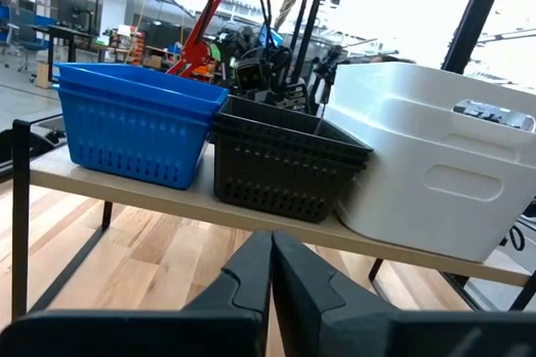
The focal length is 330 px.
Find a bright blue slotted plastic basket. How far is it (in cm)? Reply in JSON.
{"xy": [138, 112], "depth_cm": 22.1}
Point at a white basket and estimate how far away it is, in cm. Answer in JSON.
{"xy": [438, 199], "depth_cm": 23.9}
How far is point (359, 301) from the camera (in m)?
0.061
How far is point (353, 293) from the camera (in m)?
0.064
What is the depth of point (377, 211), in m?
0.248
